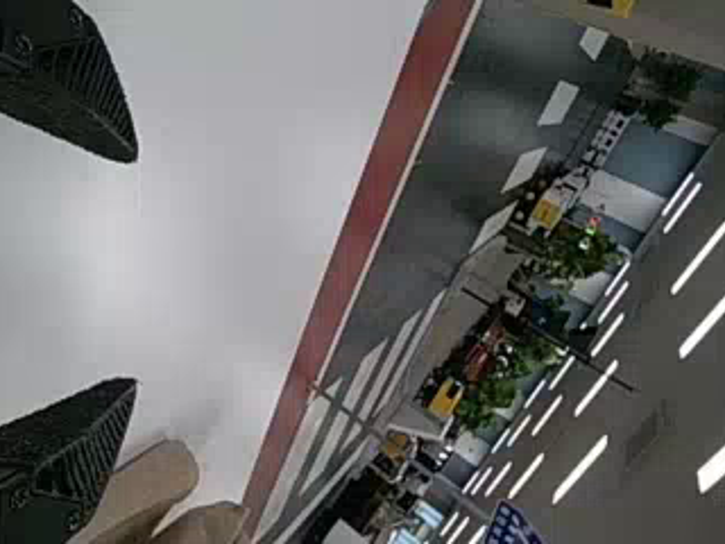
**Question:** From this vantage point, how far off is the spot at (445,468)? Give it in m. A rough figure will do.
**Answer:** The depth is 10.52 m.

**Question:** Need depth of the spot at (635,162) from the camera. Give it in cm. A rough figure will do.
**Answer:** 1279 cm or so.

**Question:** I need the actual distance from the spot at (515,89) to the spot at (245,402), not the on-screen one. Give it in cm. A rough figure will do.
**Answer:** ~435 cm

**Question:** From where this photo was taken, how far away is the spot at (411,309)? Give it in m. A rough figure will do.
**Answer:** Close to 5.27 m.

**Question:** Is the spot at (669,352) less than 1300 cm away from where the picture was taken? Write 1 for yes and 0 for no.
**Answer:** 1

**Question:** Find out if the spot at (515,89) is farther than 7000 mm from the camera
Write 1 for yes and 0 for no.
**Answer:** 0

